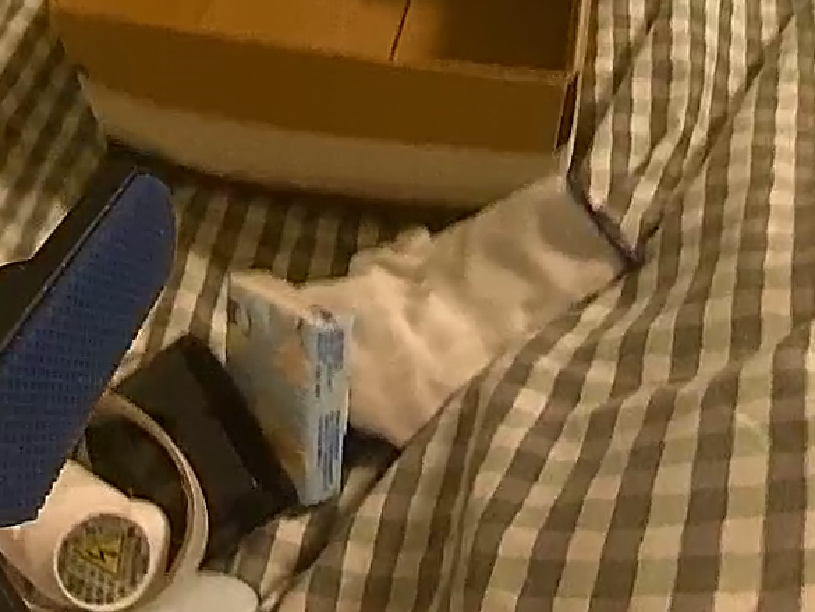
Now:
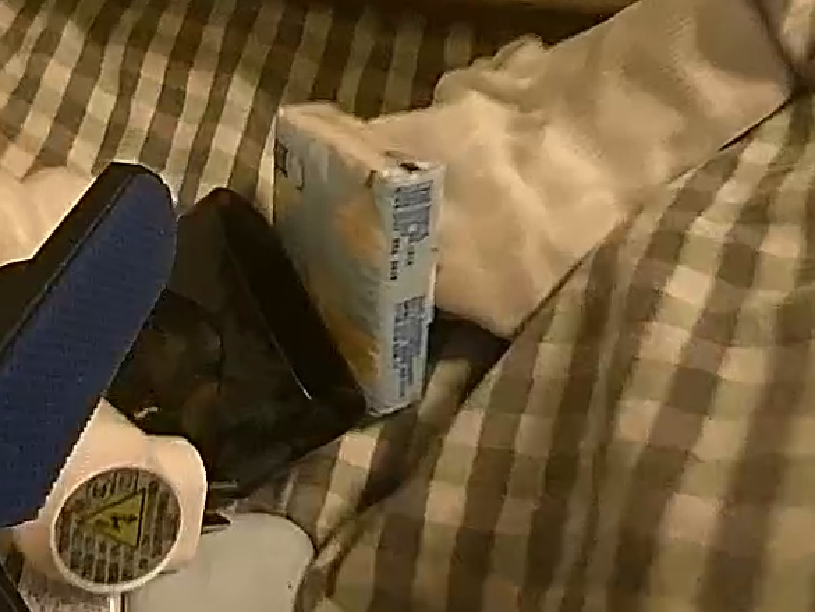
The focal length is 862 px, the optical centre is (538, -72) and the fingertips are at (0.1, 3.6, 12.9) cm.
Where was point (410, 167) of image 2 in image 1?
[329, 317]
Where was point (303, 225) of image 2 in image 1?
[248, 361]
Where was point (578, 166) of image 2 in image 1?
[455, 321]
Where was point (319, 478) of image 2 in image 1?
[262, 551]
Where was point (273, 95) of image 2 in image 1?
[222, 268]
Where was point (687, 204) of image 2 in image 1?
[535, 347]
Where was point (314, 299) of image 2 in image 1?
[257, 416]
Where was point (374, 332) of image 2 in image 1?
[302, 437]
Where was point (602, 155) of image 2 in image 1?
[473, 314]
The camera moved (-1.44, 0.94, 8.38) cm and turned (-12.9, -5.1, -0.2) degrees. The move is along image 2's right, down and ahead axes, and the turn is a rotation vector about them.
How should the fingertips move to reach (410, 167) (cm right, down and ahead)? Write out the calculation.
Same point in image 1: (329, 317)
Lens distortion: too large to triangulate
Estimated depth ≈ 19.4 cm
Right of the camera ≈ -3.0 cm
Down from the camera ≈ 5.6 cm
From the fingertips = (right, down, depth) - fingertips = (-3.0, 5.6, 19.4) - (0.1, 3.6, 12.9) = (-3.1, 2.0, 6.5) cm
Is that point where the fingertips would close? no
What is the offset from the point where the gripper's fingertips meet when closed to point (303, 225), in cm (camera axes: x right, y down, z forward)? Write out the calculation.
Same point in image 1: (248, 361)
Lens distortion: too large to triangulate
Estimated depth ≈ 20.7 cm
Right of the camera ≈ -6.1 cm
Down from the camera ≈ 7.6 cm
From the fingertips = (right, down, depth) - fingertips = (-6.1, 7.6, 20.7) - (0.1, 3.6, 12.9) = (-6.2, 4.0, 7.8) cm
Is that point where the fingertips would close? no
